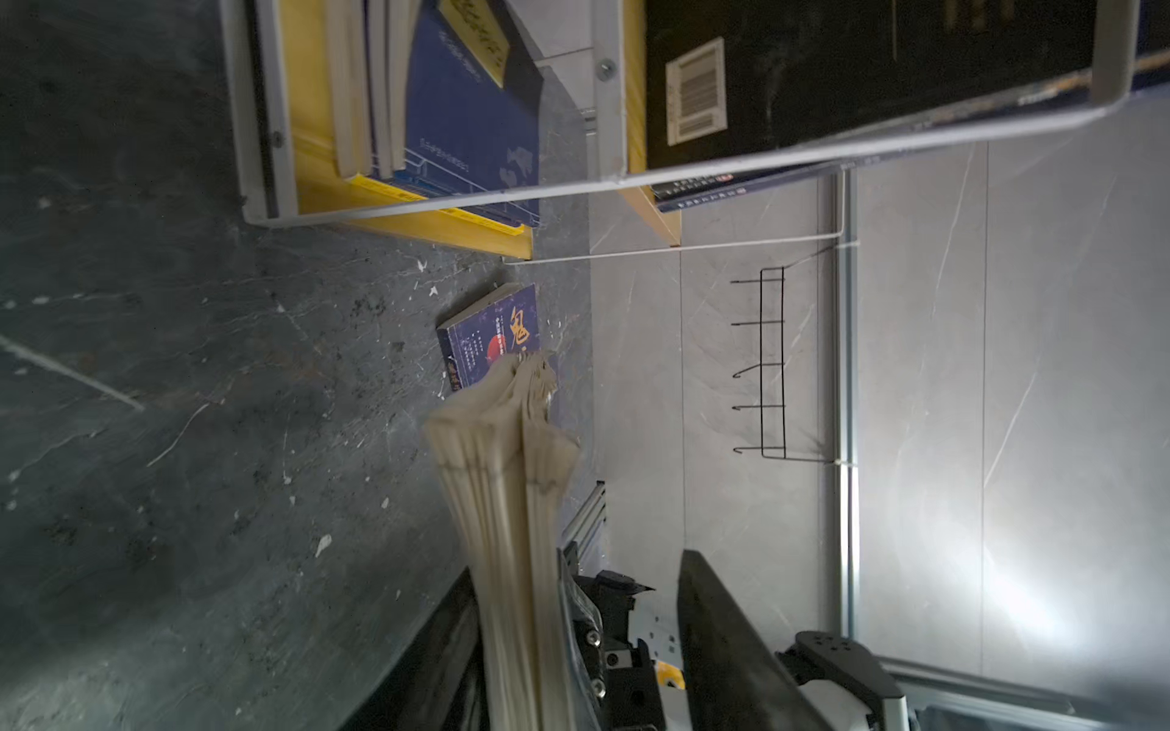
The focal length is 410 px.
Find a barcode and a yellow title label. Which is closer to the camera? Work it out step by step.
Barcode: pixel (696, 97), depth ~ 19.8 cm
Yellow title label: pixel (489, 34), depth ~ 28.4 cm
Comparison: 19.8 < 28.4
Answer: barcode
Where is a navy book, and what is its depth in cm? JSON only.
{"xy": [493, 328], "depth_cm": 43.5}
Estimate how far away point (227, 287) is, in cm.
21.3
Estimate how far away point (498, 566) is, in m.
0.081
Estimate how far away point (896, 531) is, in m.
0.758
